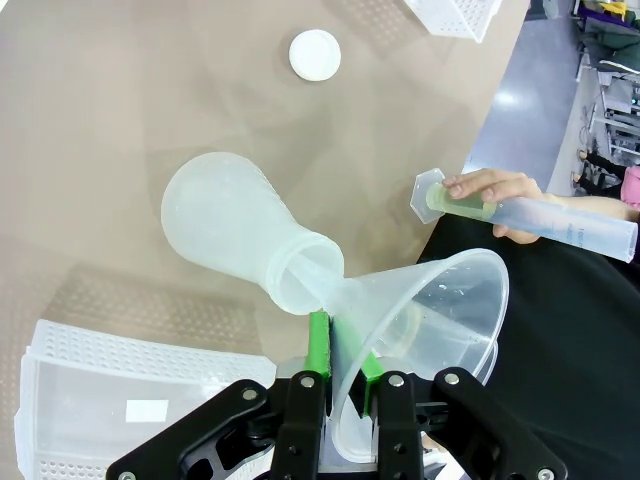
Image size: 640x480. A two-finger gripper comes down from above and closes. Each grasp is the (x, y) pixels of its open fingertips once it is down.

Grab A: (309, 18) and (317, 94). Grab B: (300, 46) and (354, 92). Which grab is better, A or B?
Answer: A

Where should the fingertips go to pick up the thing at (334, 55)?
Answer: [[304, 21], [318, 90]]

